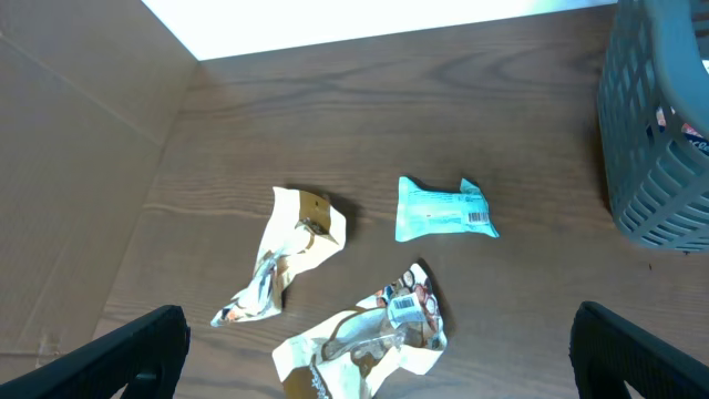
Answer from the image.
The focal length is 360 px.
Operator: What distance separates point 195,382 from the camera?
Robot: 49.9 centimeters
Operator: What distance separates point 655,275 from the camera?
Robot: 37.9 centimeters
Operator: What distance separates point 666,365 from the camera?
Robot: 6.1 centimeters
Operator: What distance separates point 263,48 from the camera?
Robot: 72.5 centimeters
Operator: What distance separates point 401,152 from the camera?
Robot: 53.5 centimeters
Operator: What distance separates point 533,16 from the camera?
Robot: 55.4 centimeters
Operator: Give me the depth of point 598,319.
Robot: 8.0 centimeters
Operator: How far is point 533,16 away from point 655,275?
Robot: 40.8 centimeters
